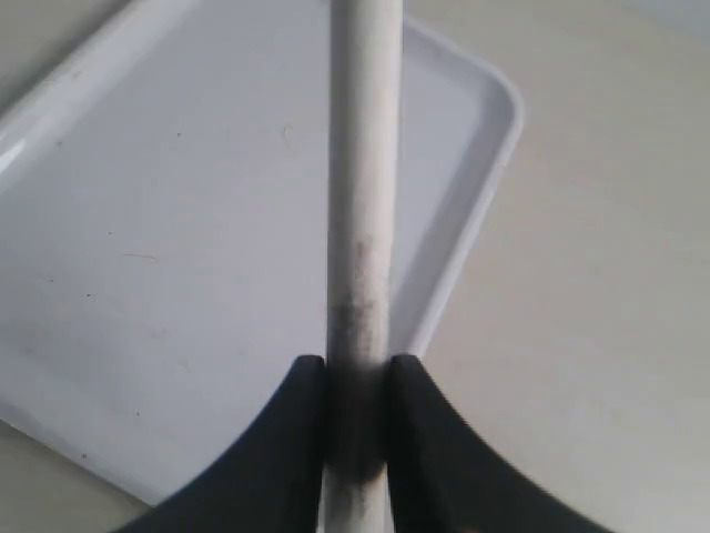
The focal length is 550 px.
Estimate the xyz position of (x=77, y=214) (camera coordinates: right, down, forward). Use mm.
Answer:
(-114, -13, 228)

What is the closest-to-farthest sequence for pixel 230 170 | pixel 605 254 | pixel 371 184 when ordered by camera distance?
pixel 371 184, pixel 230 170, pixel 605 254

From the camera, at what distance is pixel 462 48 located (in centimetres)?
32.7

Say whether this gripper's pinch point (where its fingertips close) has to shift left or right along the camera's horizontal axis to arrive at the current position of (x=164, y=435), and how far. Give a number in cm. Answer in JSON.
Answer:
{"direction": "left", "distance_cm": 6.8}

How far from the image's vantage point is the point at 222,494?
6.7 centimetres

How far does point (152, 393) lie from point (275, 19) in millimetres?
204

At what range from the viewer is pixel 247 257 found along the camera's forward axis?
238 millimetres

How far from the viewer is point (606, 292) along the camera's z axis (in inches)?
10.87

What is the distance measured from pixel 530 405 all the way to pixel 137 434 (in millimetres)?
161

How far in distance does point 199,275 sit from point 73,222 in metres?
0.055

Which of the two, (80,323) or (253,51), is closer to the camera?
(80,323)

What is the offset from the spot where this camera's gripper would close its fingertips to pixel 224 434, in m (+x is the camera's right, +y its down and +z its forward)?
(-0.048, 0.039, 0.086)

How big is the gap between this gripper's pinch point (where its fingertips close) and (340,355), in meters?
0.022

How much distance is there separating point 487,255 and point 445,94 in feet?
0.315

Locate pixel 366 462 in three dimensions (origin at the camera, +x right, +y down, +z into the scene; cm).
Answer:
(0.2, 4.0, 10.2)

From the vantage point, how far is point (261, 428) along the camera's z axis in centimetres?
8.6

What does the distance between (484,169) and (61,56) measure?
21.4 centimetres

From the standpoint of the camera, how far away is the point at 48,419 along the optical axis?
0.636 ft

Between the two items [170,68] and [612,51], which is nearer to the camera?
[170,68]

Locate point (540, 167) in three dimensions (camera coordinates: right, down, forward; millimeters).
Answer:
(103, -44, 302)

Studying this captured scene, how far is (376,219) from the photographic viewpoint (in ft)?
0.325

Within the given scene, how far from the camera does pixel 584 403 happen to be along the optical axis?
9.72 inches

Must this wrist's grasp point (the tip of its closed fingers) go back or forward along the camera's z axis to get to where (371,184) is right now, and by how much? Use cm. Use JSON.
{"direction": "back", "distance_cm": 2.2}

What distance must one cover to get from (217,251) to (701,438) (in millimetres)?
235

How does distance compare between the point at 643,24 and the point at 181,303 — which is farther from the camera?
the point at 643,24

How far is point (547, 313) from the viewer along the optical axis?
26.3cm

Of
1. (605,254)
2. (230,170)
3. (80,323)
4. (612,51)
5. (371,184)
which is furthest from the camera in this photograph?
(612,51)
